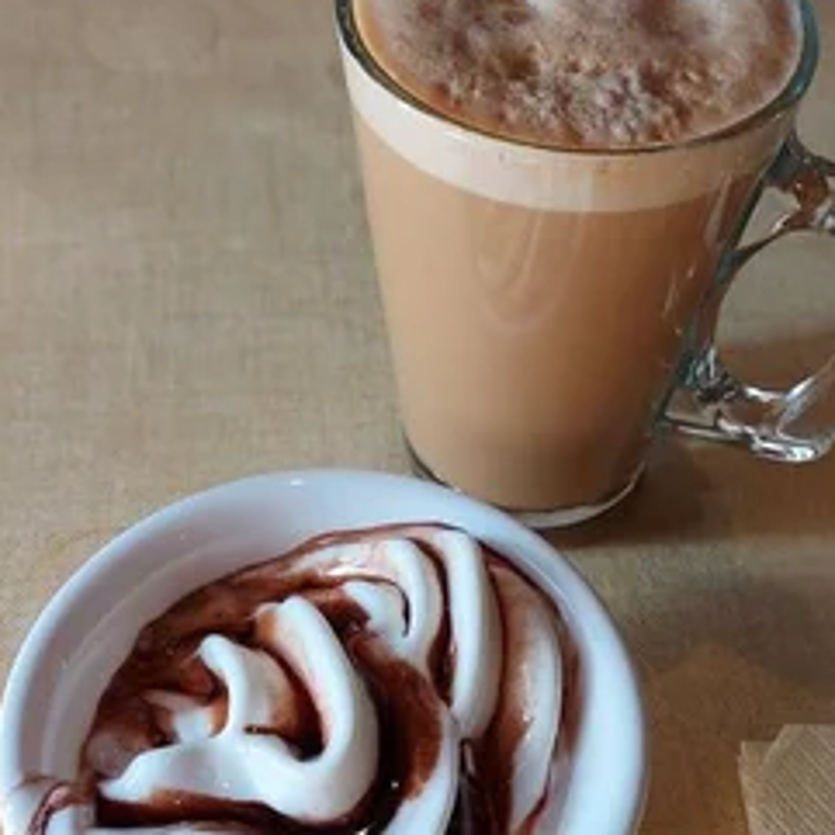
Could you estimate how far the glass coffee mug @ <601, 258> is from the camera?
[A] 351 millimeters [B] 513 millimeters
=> [A] 351 millimeters
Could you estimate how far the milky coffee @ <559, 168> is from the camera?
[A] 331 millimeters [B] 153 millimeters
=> [A] 331 millimeters
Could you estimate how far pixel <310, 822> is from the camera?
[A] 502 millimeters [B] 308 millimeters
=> [B] 308 millimeters
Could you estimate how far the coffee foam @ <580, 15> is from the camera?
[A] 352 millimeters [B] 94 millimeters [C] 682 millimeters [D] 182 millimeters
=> [A] 352 millimeters
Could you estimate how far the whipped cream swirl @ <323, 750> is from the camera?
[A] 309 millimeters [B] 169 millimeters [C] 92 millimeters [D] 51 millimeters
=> [A] 309 millimeters
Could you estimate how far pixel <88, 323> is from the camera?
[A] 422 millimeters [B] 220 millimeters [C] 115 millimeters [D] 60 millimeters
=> [A] 422 millimeters
